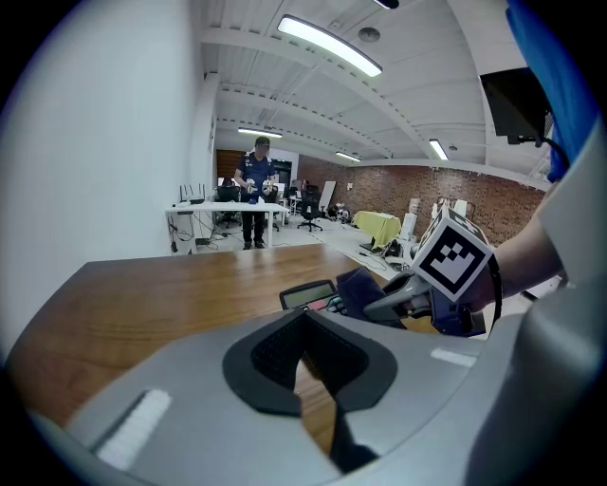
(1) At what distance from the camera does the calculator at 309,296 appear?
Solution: about 26.2 centimetres
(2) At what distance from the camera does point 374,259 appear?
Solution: about 244.3 centimetres
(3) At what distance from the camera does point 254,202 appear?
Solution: about 170.4 centimetres
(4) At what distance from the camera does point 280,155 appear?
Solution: about 522.3 centimetres
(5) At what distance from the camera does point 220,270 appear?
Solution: about 35.9 centimetres
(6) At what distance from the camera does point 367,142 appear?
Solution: about 360.5 centimetres
